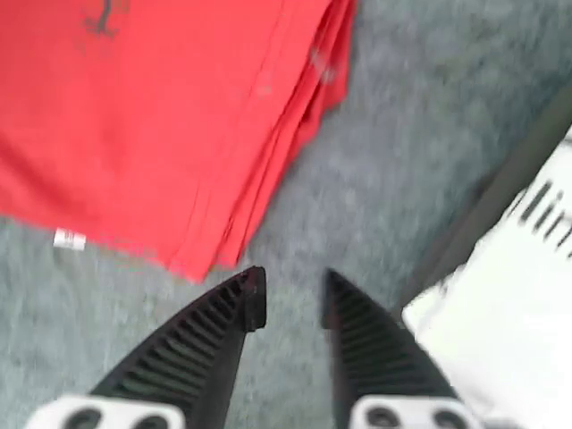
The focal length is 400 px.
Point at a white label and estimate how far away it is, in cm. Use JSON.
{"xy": [72, 240], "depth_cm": 21.2}
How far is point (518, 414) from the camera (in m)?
0.171
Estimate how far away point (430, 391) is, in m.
0.082
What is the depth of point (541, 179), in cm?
16.0
